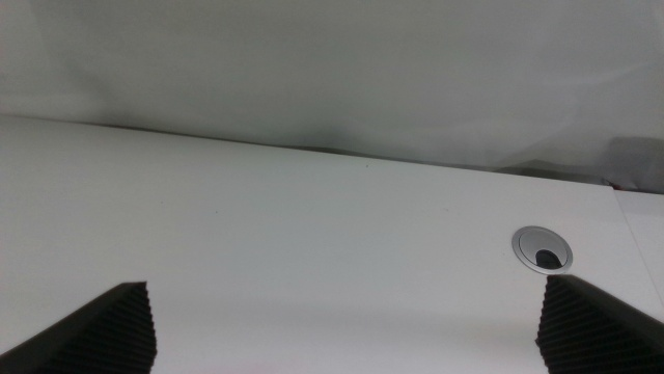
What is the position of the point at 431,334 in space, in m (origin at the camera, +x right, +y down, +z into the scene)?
(0.084, 0.115, 0.373)

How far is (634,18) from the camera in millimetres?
414

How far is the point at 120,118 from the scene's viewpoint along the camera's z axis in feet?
1.726

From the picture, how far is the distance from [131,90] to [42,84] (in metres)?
0.093

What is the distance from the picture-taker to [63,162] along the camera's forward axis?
18.83 inches

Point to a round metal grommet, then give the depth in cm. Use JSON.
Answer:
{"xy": [541, 248], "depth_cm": 43.9}

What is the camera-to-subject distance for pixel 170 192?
0.464 meters

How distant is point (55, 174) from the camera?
1.533 feet

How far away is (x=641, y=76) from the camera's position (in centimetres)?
46.1

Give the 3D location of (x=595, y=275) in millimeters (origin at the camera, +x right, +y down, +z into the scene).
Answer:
(244, 78, 426)

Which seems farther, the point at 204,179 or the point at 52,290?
the point at 204,179

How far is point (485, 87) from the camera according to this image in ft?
1.543

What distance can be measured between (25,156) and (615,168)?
655 mm

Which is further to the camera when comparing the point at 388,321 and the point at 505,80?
the point at 505,80

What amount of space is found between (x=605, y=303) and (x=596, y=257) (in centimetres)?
39.8

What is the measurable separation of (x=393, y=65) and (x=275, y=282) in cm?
23.2

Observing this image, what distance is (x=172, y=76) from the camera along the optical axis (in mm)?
477

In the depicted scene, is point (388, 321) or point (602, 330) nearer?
point (602, 330)
